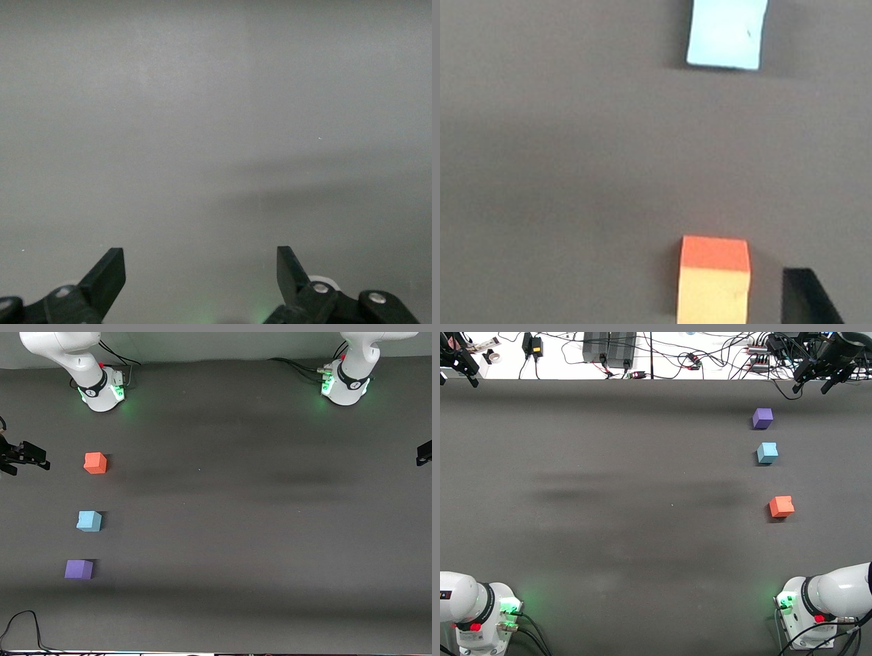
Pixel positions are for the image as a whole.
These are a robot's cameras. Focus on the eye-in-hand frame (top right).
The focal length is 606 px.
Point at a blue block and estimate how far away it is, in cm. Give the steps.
Position in the image: (729, 26)
Edge pixels: (690, 22), (761, 30)
Size in pixels = √((761 - 690)² + (30 - 22)²) = 71 px
Real size ≈ 5.9 cm
Distance = focal length · real size / size in pixels = 606 · 5.9 / 71 = 50.4 cm
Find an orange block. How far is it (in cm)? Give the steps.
Position in the image: (713, 287)
Edge pixels: (677, 284), (748, 290)
Size in pixels = √((748 - 677)² + (290 - 284)²) = 71 px
Real size ≈ 6.1 cm
Distance = focal length · real size / size in pixels = 606 · 6.1 / 71 = 52.1 cm
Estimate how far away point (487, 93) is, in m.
0.576
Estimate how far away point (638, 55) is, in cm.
55.1
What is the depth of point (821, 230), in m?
0.561
